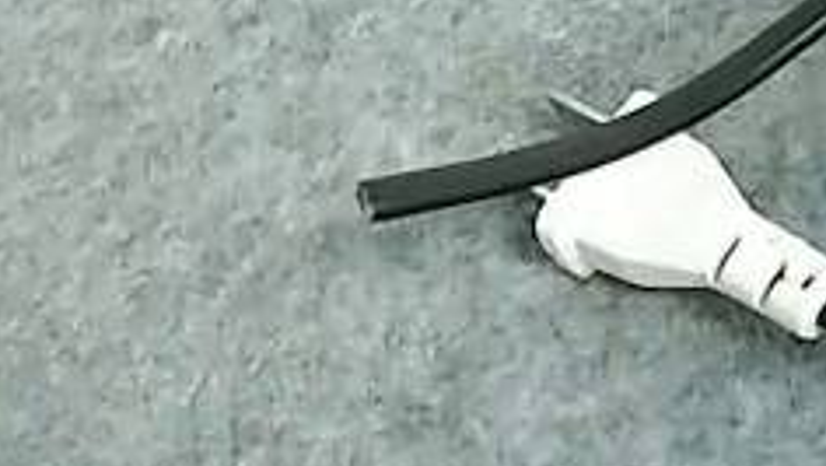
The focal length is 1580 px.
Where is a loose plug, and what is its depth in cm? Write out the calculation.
Location: (677, 225)
Edges: (683, 288), (718, 160)
Size in pixels = sqrt((718 - 683)^2 + (288 - 160)^2) = 133 px
Actual size ≈ 1.7 cm
Distance from the camera = focal length * actual size / size in pixels = 1580 * 1.7 / 133 = 20.2 cm
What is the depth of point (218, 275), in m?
0.22
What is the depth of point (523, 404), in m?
0.20
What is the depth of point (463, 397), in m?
0.20
